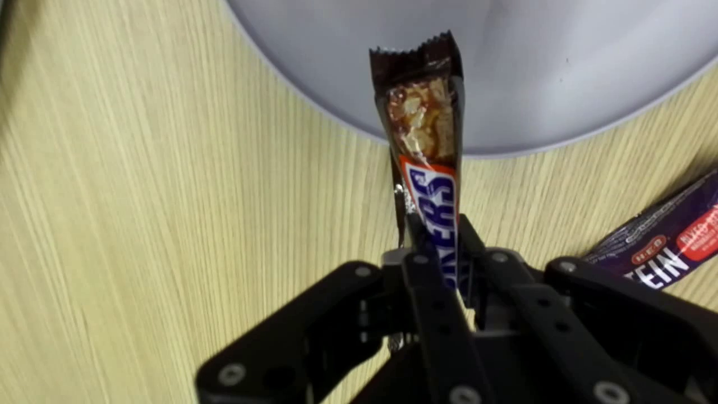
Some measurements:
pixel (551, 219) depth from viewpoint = 25.0 cm
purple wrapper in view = True
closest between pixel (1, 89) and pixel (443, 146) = Pixel (443, 146)
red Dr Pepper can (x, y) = Not in the image
